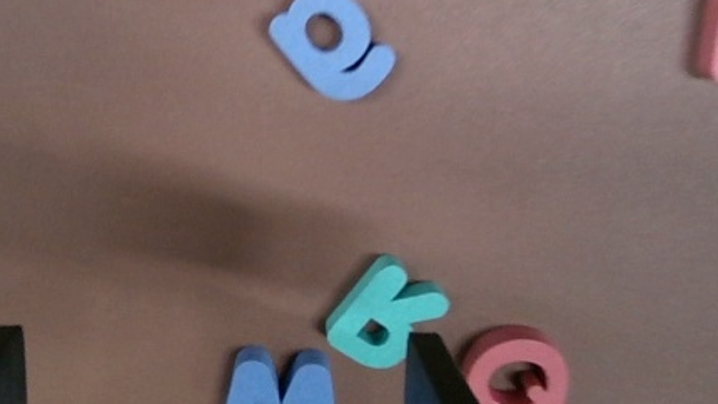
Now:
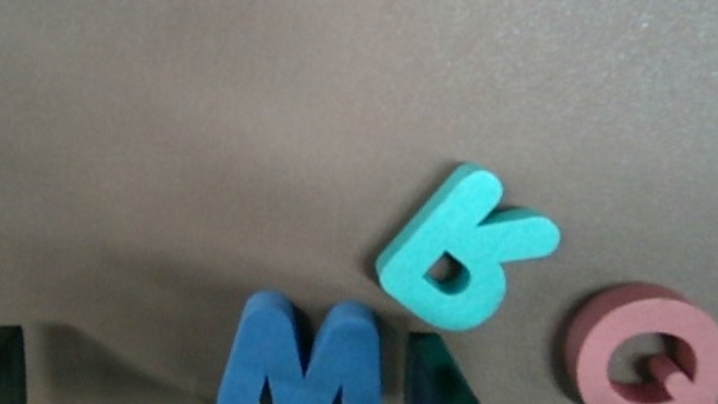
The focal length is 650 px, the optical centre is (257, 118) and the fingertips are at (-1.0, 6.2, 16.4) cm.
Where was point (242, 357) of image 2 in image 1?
[237, 392]
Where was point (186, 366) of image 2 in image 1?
[197, 396]
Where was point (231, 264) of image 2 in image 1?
[224, 328]
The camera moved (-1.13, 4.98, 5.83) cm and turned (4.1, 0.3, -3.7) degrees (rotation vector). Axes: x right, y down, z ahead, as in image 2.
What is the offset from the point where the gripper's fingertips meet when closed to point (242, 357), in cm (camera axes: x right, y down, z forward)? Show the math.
Match in image 1: (237, 392)
Lens distortion: small
Without the rotation = (237, 392) rotated by (-4.1, -0.3, 3.7) degrees = (213, 447)
Parallax in y = 447 − 357 = 90 px
Pixels from centre = 447 − 118 = 329 px
Depth = (focal length × move down − pixels from centre × move ahead) ÷ parallax = (650 × 4.98 − 329 × 5.83) ÷ 90 = (3237 − 1918.07) ÷ 90 = 1318.93 ÷ 90 = 14.7 cm
Right of the camera = (x − centre x) × depth ÷ focal length = (242 − 257) × 14.7 ÷ 650 = -0.3 cm
Down from the camera = (y − centre y) × depth ÷ focal length = (357 − 118) × 14.7 ÷ 650 = 5.4 cm
Offset = (right, down, depth) − fingertips = (-0.3, 5.4, 14.7) − (-1.0, 6.2, 16.4) = (0.7, -0.8, -1.7) cm
Is that point where the fingertips would close? yes
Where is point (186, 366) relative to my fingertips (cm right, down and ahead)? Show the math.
Match in image 1: (197, 396)
Lens distortion: small
Without the rotation = (197, 396) rotated by (-4.1, -0.3, 3.7) degrees = (171, 448)
Parallax in y = 448 − 366 = 82 px
Pixels from centre = 448 − 118 = 330 px
Depth = (focal length × move down − pixels from centre × move ahead) ÷ parallax = (650 × 4.98 − 330 × 5.83) ÷ 82 = (3237 − 1923.9) ÷ 82 = 1313.1 ÷ 82 = 16.0 cm
Right of the camera = (x − centre x) × depth ÷ focal length = (186 − 257) × 16.0 ÷ 650 = -1.7 cm
Down from the camera = (y − centre y) × depth ÷ focal length = (366 − 118) × 16.0 ÷ 650 = 6.1 cm
Offset = (right, down, depth) − fingertips = (-1.7, 6.1, 16.0) − (-1.0, 6.2, 16.4) = (-0.7, -0.1, -0.4) cm
Is that point where the fingertips would close? yes
